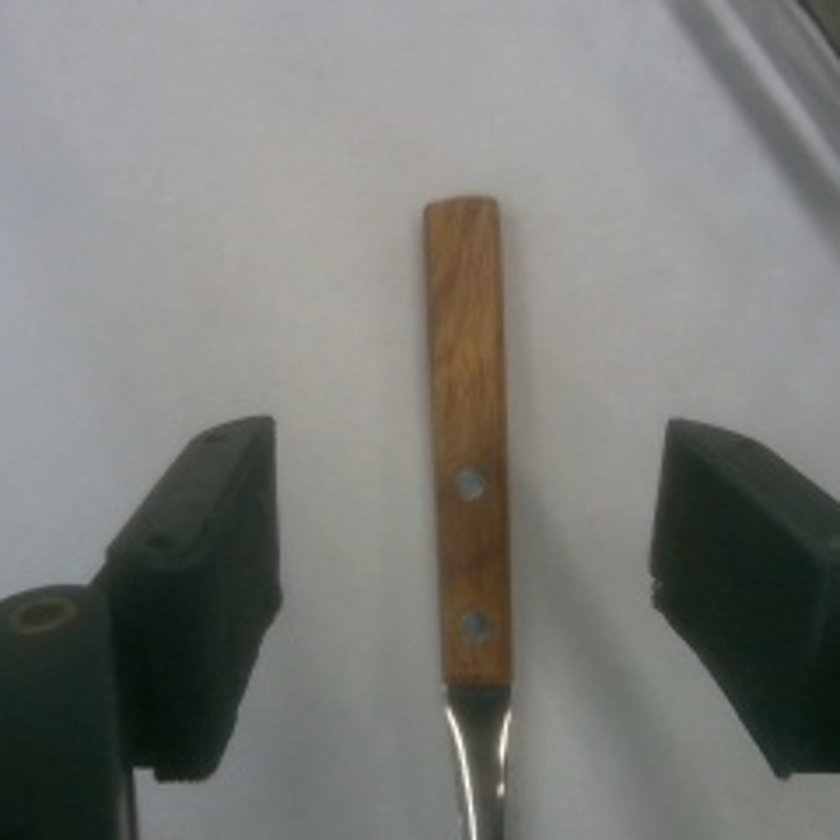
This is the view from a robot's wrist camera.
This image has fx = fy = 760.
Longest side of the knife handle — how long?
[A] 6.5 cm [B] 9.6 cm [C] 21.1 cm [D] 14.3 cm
[B]
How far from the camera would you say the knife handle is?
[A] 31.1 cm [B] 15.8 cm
[B]
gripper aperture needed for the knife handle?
1.4 cm
